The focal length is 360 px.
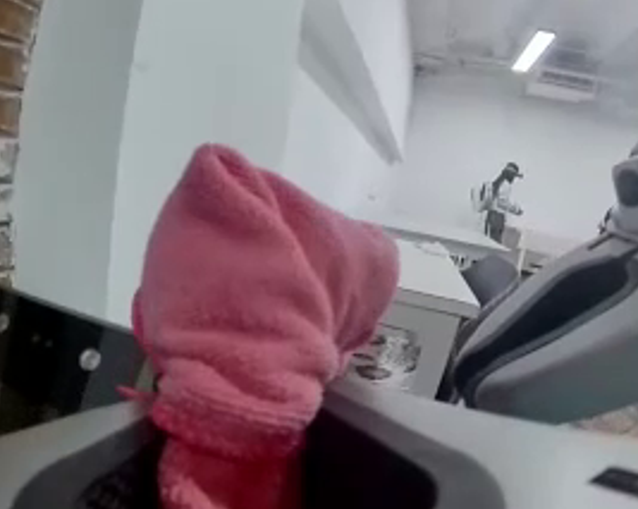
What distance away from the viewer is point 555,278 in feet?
0.547

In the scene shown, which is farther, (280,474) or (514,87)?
(514,87)

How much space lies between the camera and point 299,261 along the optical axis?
91 mm

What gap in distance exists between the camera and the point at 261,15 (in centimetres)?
47.7

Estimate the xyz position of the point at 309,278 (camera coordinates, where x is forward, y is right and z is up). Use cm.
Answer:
(9.1, -0.2, -0.6)

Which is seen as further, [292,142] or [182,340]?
[292,142]

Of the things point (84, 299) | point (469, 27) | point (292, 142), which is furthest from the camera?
point (469, 27)

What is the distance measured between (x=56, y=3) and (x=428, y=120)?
5.196m

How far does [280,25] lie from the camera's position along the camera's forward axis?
541mm

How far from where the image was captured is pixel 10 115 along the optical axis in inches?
12.13

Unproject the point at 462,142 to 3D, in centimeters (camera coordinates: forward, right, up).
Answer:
(483.4, 200.3, 148.3)

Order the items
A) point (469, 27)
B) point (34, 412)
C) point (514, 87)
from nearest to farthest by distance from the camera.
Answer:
point (34, 412)
point (469, 27)
point (514, 87)

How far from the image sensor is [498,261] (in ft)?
3.297

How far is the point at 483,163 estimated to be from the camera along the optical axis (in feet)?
15.792

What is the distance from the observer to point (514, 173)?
4639 mm

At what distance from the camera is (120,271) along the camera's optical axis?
334 mm

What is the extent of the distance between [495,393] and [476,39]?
5.156 m

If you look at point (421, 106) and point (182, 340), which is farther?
point (421, 106)

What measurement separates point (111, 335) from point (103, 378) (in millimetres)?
16

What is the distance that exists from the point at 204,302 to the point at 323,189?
1.721 metres

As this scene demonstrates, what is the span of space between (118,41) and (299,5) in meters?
0.447

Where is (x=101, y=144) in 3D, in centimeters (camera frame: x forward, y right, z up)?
(30.1, -21.2, 10.8)
